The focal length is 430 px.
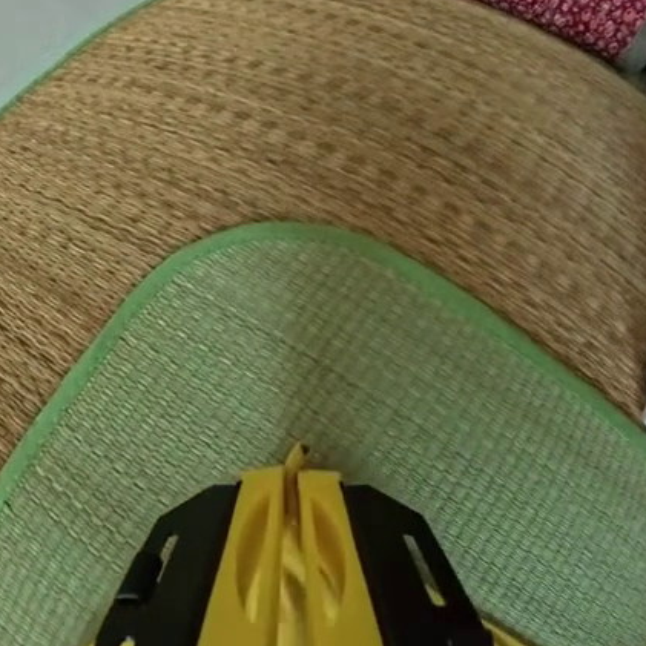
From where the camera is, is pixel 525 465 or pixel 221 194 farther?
pixel 221 194

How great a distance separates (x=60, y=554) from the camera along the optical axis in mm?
139

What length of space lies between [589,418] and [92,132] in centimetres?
32.6

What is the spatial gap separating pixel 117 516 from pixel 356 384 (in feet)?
0.375

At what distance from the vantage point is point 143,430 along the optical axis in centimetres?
16.7

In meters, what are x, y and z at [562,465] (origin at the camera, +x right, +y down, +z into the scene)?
(0.110, 0.056, 0.172)

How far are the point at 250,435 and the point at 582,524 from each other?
0.153 metres

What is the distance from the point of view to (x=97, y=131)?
25.6 centimetres

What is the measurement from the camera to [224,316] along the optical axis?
193mm

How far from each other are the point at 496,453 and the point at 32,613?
0.215 meters

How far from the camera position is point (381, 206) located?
0.230 m

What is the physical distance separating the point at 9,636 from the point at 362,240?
0.816 feet

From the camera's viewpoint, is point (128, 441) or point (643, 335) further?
point (643, 335)

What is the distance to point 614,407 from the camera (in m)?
0.189

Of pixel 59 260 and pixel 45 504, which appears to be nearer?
pixel 45 504

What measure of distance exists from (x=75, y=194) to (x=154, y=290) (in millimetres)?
94

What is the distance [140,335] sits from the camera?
0.187 metres

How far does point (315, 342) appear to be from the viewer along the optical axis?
7.47 inches

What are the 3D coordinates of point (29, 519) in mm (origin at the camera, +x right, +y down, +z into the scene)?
(-128, 74, 145)

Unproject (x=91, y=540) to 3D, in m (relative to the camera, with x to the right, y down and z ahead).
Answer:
(-0.095, 0.082, 0.143)

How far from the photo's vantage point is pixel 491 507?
0.530 ft
